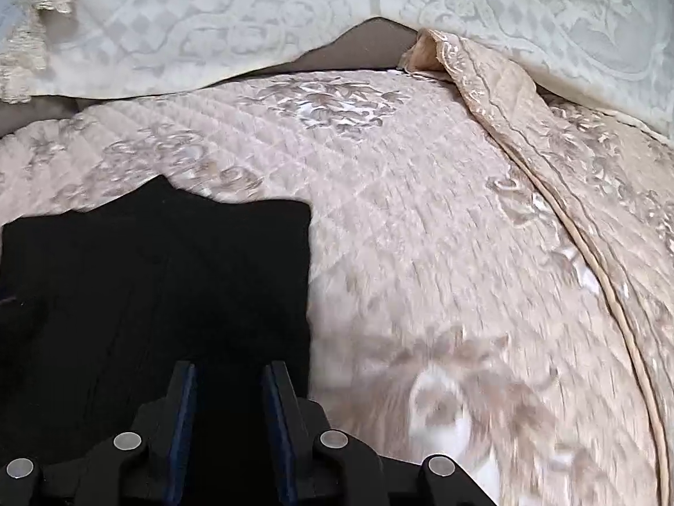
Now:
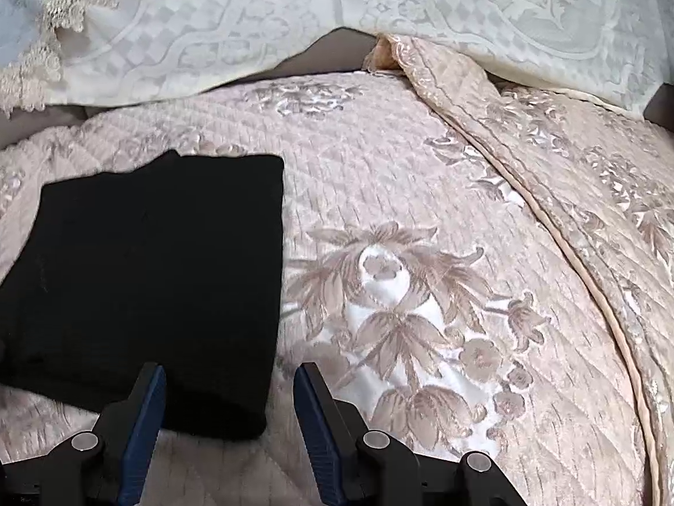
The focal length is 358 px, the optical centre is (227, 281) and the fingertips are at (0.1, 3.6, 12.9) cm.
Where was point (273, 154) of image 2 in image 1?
[296, 197]
